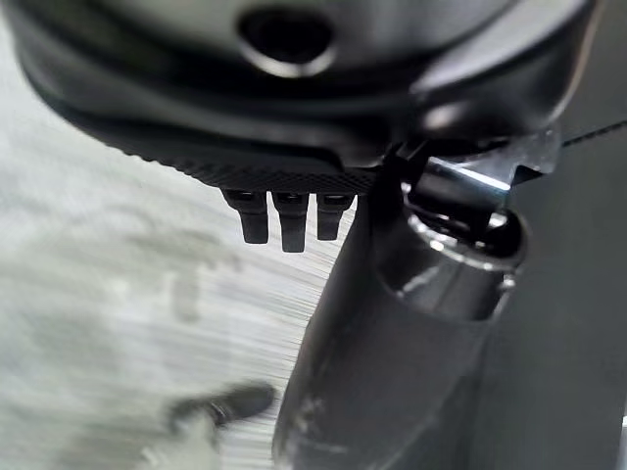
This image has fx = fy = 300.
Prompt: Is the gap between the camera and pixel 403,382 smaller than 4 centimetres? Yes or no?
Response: no

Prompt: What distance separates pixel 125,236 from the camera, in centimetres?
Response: approximately 51.3 centimetres

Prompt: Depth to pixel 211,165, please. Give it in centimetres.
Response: approximately 6.4 centimetres

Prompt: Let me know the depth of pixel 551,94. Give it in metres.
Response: approximately 0.051 metres

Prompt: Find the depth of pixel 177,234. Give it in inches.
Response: approximately 21.5 inches

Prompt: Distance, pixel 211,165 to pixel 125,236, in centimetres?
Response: approximately 55.3 centimetres

